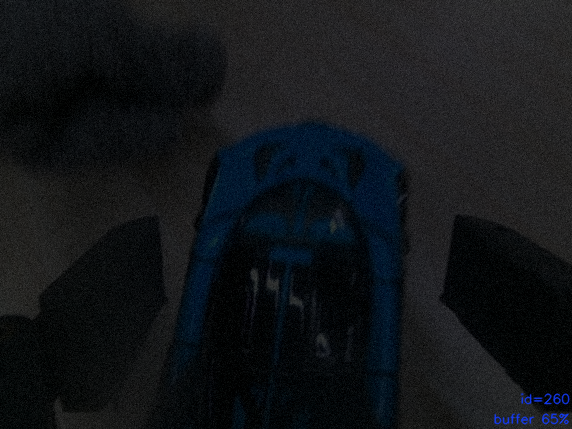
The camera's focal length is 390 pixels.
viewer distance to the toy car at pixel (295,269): 10 centimeters
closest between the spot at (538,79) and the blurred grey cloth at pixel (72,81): The blurred grey cloth at pixel (72,81)
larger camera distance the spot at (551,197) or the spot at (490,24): The spot at (490,24)
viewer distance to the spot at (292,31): 19 centimeters
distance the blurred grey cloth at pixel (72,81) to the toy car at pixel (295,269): 9 centimeters
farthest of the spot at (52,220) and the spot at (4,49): The spot at (52,220)
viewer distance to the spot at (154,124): 13 centimeters
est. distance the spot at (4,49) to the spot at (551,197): 19 centimeters
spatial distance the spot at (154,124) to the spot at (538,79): 16 centimeters
